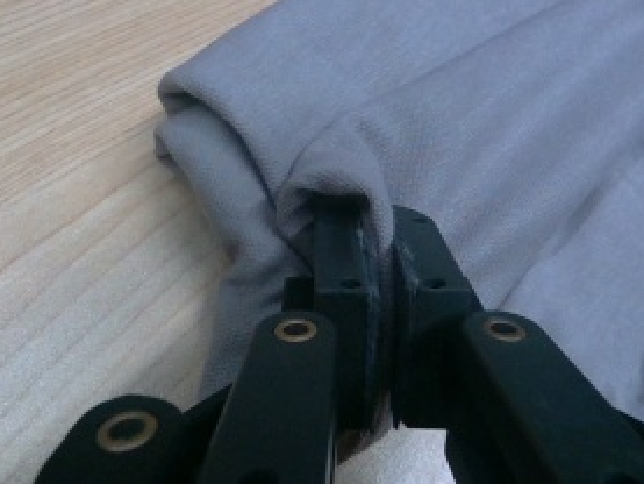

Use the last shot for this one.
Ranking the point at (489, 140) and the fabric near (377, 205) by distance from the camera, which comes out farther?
The point at (489, 140)

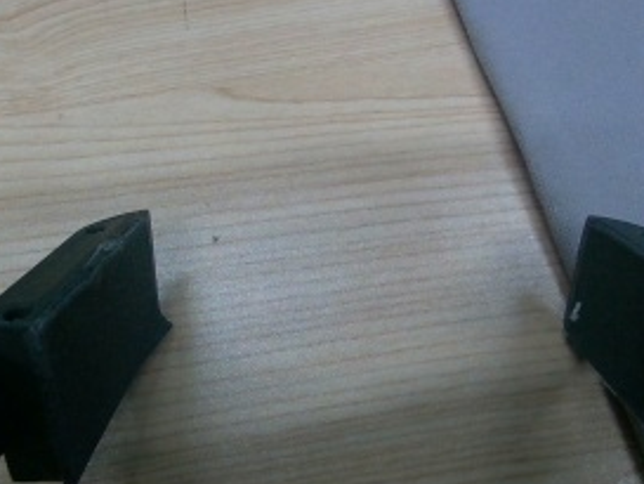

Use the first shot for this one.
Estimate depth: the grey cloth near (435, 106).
12.3 cm

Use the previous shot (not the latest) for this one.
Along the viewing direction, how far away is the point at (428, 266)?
8.2 cm

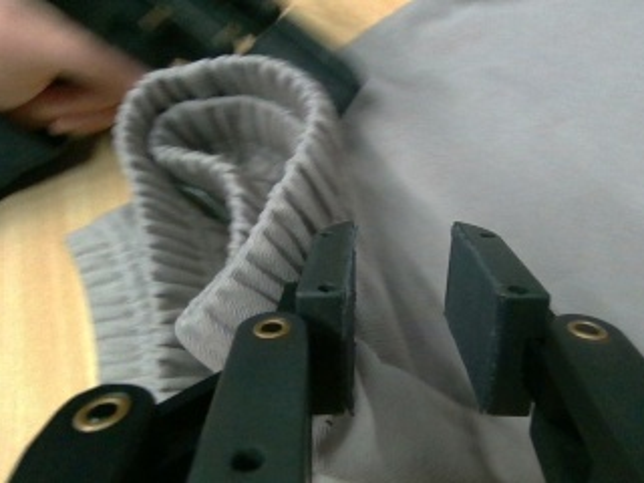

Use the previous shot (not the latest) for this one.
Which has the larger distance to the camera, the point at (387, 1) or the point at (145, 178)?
The point at (387, 1)

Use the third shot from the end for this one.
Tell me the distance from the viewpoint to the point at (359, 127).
11.2 cm

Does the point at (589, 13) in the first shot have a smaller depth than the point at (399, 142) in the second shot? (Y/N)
N

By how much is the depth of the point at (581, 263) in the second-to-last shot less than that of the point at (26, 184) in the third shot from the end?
3.8 cm

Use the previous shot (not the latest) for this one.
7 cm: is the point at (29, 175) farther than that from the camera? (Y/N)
Y

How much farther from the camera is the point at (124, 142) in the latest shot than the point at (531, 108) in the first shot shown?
2.6 cm

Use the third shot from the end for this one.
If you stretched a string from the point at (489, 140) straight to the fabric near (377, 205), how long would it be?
4.3 cm

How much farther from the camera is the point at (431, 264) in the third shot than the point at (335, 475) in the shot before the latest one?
6.1 cm

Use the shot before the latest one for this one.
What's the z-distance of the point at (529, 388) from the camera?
9.7 cm

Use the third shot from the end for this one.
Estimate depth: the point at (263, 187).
10.1 cm

